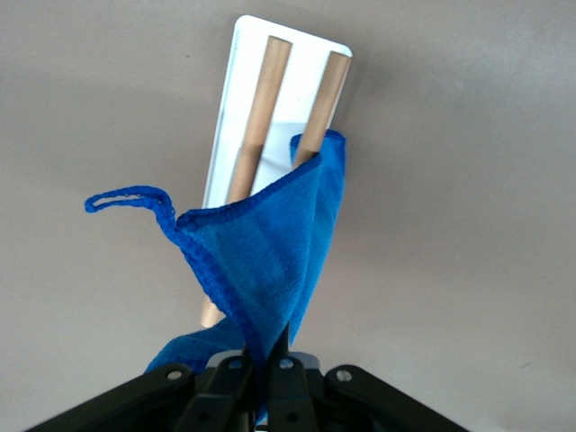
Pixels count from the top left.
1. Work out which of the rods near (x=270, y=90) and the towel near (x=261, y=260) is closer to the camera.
the towel
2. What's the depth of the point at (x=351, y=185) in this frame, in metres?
approximately 0.387 meters
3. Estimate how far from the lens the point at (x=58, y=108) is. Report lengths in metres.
approximately 0.331 meters
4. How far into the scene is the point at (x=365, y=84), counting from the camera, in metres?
approximately 0.334 meters
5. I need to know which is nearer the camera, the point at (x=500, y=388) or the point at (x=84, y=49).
the point at (x=84, y=49)
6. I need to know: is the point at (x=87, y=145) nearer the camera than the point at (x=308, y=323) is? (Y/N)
Y
